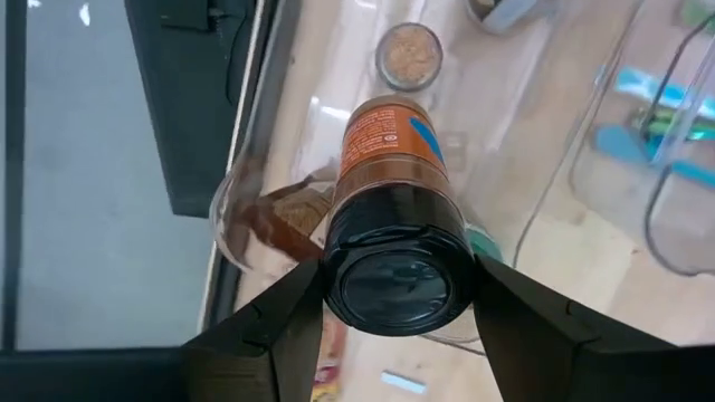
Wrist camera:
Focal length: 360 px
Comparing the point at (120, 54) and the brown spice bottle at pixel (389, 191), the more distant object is the point at (120, 54).
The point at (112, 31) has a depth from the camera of one thousand fifty-seven millimetres.
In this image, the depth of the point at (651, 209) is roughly two hundred sixty-six millimetres.
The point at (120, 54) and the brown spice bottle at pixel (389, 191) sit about one thousand two hundred ninety-six millimetres from each other.
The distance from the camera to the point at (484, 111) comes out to two hundred fifty-eight millimetres.
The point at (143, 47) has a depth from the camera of five hundred ninety-nine millimetres.
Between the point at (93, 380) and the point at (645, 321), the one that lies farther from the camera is the point at (645, 321).
